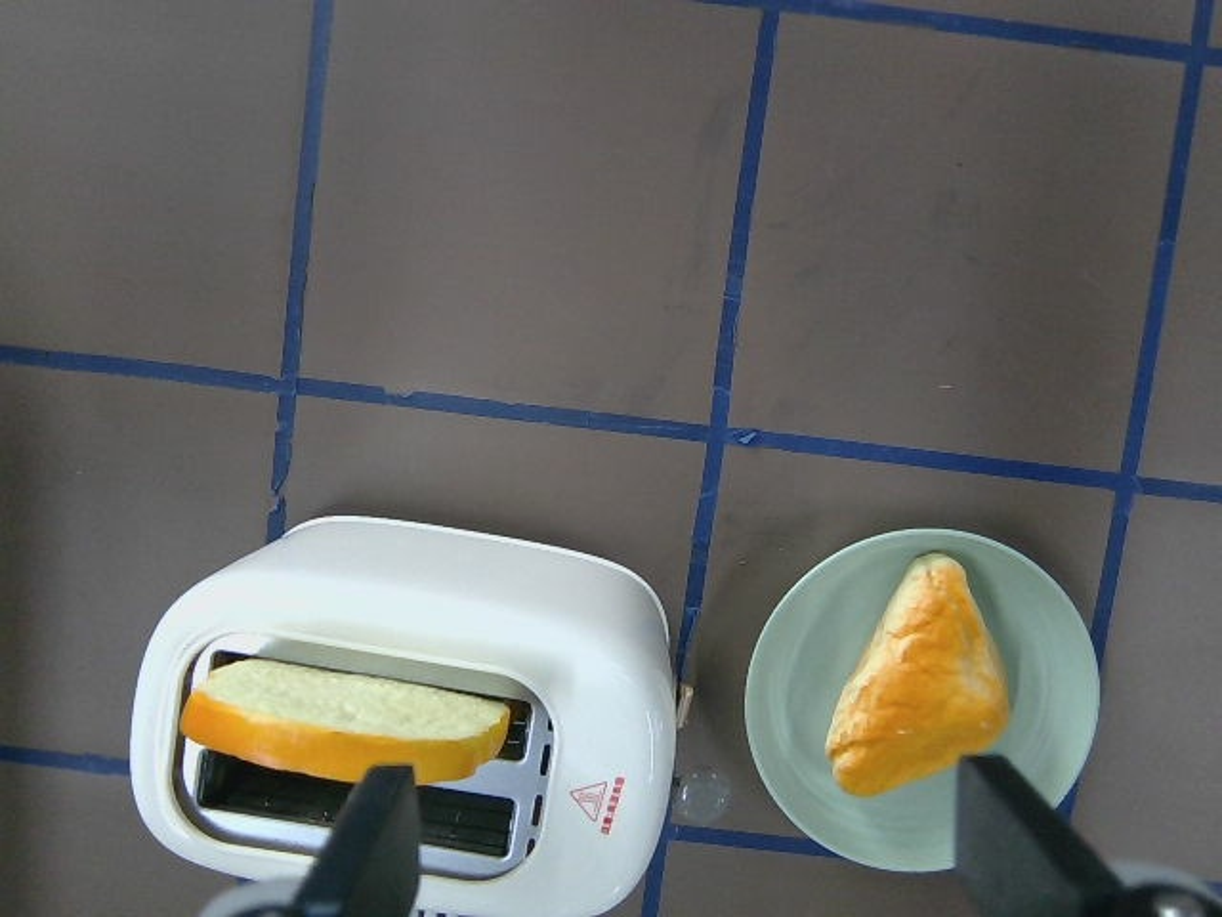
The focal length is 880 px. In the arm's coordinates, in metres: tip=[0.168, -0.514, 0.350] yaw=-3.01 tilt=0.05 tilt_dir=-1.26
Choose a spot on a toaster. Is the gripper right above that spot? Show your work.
Toaster: at (401, 593)
Where the gripper would land: (643, 534)
Error right in the image ≈ -0.103 m
Error up in the image ≈ -0.004 m
Image right, in the arm's axes = (cos(yaw), sin(yaw)) = (cos(-3.01), sin(-3.01)) = (-0.991, -0.131)
Image up, in the arm's axes = (-sin(yaw), cos(yaw)) = (0.131, -0.991)
Move = error right × image right + error up × image up = -0.103 × (-0.991, -0.131) + (-0.004) × (0.131, -0.991) = (0.102, 0.017) m
New position = tip + move = (0.168, -0.514) + (0.102, 0.017) = (0.270, -0.497) m
Distance to move = √(0.102² + 0.017²) = 0.103 m
Lined up (within 0.02 m)? 0.103 ≥ 0.02, so no
